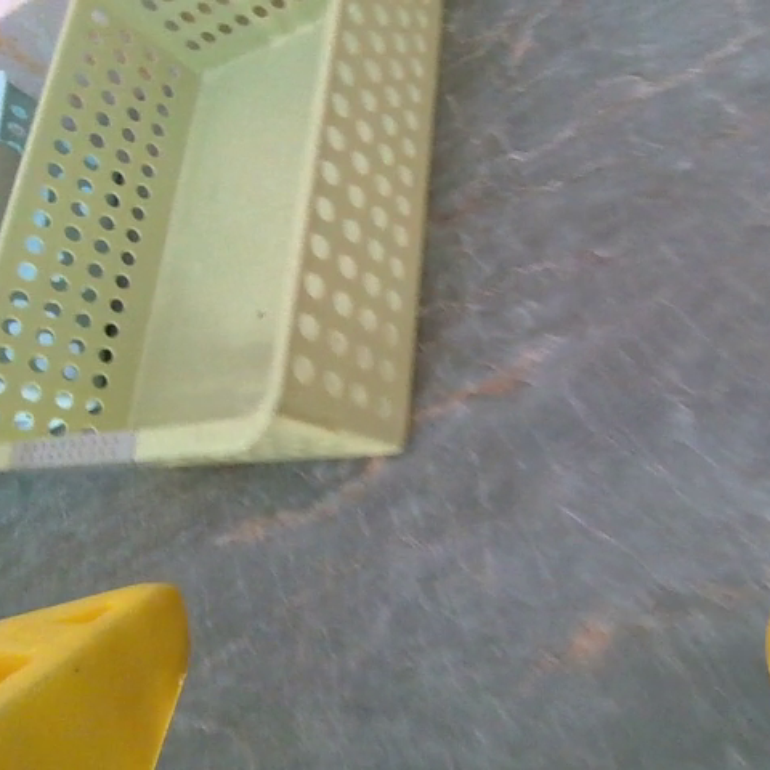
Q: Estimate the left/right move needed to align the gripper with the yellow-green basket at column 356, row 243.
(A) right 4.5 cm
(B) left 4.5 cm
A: B
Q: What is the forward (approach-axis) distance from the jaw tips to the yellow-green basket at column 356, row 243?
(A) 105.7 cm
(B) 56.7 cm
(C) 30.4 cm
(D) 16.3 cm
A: D
